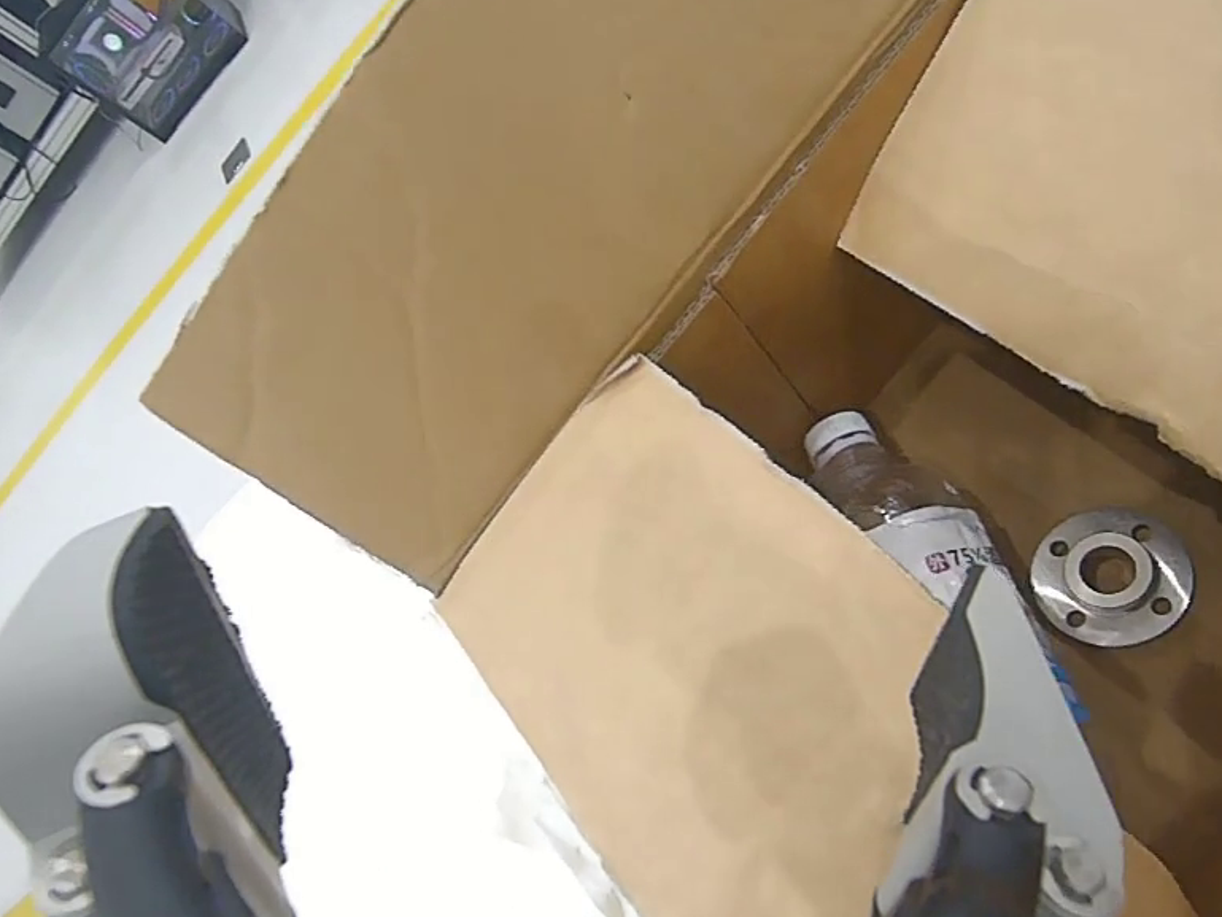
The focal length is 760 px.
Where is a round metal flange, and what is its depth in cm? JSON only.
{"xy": [1111, 579], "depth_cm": 30.8}
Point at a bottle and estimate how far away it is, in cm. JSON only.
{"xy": [914, 514], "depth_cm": 29.1}
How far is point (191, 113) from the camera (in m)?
2.40
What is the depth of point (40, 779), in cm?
8.4
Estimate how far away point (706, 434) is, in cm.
24.1
